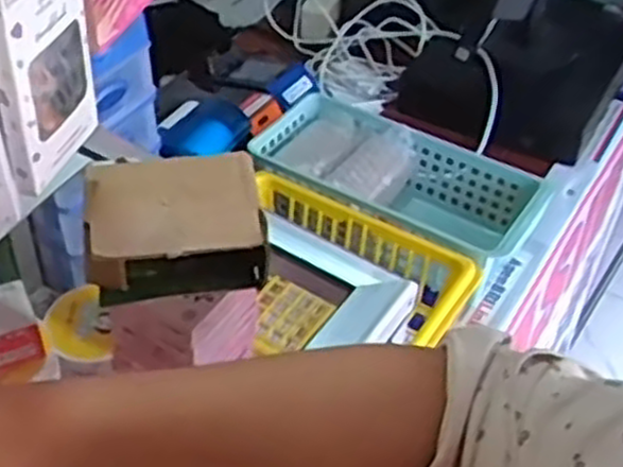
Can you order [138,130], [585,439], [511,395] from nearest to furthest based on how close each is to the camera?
1. [585,439]
2. [511,395]
3. [138,130]

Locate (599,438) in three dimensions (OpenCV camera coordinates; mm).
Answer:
(121, 87, 356)

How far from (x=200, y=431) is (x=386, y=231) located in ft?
1.502

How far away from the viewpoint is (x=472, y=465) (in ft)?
1.313

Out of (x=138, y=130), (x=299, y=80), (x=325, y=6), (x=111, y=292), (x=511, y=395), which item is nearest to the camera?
(x=511, y=395)

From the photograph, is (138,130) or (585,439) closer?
(585,439)

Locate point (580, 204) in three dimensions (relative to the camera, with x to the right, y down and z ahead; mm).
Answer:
(309, -34, 969)

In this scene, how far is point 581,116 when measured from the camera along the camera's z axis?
106.7 centimetres

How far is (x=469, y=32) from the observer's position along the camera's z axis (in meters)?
1.008

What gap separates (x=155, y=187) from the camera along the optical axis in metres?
0.491

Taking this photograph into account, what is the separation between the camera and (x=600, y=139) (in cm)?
103.2

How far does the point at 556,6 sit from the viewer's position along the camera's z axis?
104.5cm

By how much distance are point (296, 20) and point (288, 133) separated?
0.970ft

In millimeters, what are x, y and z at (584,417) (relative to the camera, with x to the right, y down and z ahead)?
(120, 81, 372)

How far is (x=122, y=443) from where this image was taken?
35.1 cm

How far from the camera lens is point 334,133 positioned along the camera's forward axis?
93.2cm

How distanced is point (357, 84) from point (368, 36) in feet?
0.330

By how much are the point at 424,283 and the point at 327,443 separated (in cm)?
46.1

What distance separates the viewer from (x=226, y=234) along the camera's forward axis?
0.474 metres

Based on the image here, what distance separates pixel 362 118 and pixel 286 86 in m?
0.136

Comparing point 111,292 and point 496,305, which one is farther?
point 496,305

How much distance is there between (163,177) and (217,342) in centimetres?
15.6

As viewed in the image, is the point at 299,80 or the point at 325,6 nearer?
the point at 299,80
